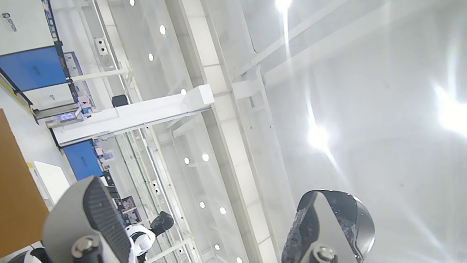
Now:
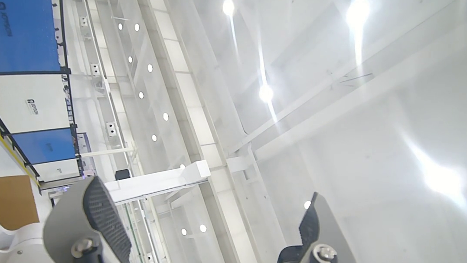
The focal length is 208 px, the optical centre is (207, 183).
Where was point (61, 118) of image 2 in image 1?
[43, 35]
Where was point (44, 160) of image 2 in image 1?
[33, 86]
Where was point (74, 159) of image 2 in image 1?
[66, 84]
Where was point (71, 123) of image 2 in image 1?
[56, 40]
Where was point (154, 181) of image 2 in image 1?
[154, 109]
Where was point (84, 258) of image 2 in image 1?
on the gripper
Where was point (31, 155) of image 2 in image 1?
[18, 81]
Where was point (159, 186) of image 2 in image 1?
[159, 114]
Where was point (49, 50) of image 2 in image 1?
out of view
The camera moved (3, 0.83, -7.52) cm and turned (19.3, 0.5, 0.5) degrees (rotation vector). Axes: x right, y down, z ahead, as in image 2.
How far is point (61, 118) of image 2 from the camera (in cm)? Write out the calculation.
Match in image 1: (43, 35)
Lens distortion: too large to triangulate
Depth by eye ≈ 324.3 cm
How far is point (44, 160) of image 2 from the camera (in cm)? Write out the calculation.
Match in image 1: (33, 86)
Lens distortion: too large to triangulate
Depth by eye ≈ 423.0 cm
